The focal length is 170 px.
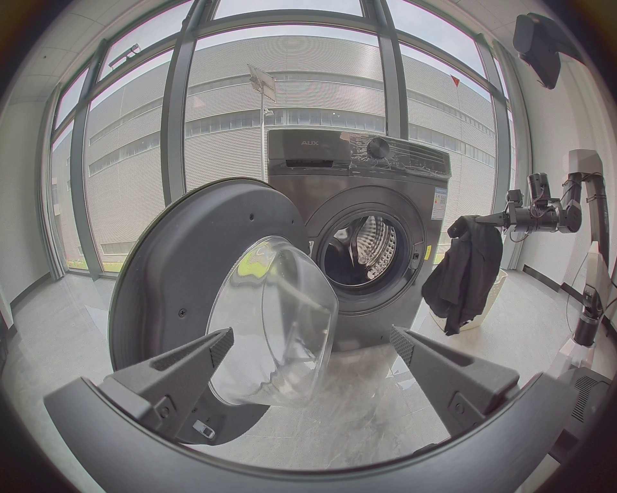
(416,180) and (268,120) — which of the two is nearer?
(416,180)

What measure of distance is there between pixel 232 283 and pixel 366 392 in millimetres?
666

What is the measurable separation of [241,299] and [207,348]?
0.409 ft

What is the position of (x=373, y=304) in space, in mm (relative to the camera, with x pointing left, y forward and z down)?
(-243, 579, 217)

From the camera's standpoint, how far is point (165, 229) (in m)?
0.109

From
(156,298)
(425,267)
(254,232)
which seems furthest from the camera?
(425,267)

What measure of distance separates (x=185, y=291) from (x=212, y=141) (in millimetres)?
1181

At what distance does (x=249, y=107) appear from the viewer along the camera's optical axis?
0.838 metres

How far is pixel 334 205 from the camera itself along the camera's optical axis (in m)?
0.446

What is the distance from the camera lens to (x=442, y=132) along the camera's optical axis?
92.1cm

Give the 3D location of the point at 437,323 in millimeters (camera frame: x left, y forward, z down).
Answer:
(-733, 748, 441)

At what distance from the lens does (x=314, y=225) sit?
462 mm

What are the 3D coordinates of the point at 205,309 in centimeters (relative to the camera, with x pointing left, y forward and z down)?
(9.8, 13.7, 6.1)

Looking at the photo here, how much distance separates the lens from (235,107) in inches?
32.56

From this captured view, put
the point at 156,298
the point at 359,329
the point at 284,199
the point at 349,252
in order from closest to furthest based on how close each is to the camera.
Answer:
the point at 156,298 → the point at 284,199 → the point at 359,329 → the point at 349,252

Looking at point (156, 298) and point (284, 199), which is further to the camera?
point (284, 199)

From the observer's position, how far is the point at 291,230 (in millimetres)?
316

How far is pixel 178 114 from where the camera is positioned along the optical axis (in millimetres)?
736

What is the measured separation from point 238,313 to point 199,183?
3.776ft

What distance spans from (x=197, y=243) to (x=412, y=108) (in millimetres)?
1489

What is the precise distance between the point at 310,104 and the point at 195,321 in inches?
47.62

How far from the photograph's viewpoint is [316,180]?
16.34 inches

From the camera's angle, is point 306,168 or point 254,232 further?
point 306,168
